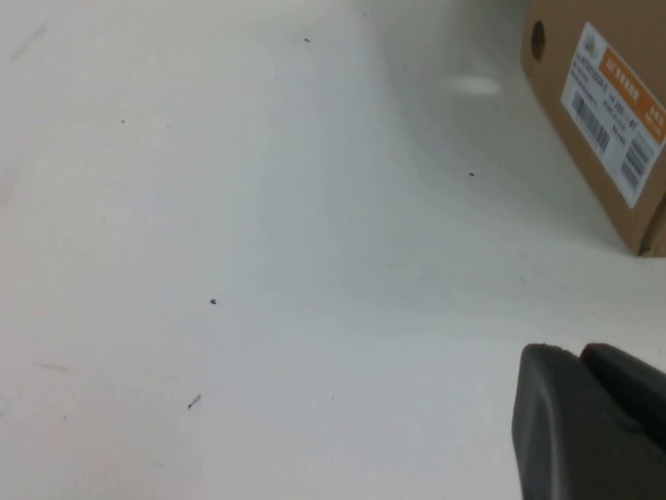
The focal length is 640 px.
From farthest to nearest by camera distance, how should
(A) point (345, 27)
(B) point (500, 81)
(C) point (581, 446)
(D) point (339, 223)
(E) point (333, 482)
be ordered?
(A) point (345, 27), (B) point (500, 81), (D) point (339, 223), (E) point (333, 482), (C) point (581, 446)

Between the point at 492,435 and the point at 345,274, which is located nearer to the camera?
the point at 492,435

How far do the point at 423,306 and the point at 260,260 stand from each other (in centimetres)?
7.8

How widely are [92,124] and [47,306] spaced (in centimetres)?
14.1

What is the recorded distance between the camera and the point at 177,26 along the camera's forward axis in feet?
1.553

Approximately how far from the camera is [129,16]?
481 mm

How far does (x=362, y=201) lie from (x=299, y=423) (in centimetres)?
13.8

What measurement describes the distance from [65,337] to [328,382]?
0.354 feet

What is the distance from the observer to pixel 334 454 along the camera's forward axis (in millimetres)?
228

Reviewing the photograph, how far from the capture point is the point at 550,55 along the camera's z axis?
405mm

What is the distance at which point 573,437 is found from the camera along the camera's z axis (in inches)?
3.06

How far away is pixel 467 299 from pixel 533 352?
0.183 metres

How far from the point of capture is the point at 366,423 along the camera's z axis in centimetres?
23.8

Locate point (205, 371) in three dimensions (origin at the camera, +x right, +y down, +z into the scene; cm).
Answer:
(-5.0, 4.8, 25.0)

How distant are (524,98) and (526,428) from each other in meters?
0.366

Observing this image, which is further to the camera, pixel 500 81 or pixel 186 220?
pixel 500 81

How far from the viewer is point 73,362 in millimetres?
250

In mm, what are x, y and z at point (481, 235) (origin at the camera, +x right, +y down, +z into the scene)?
(75, -7, 322)

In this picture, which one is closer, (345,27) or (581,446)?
(581,446)

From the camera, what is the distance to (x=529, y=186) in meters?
0.355

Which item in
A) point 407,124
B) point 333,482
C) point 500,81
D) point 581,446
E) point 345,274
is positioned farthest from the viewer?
point 500,81

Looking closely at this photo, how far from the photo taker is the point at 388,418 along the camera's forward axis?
24.0 centimetres

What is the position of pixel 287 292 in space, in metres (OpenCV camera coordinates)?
(-0.020, 0.019, 0.285)
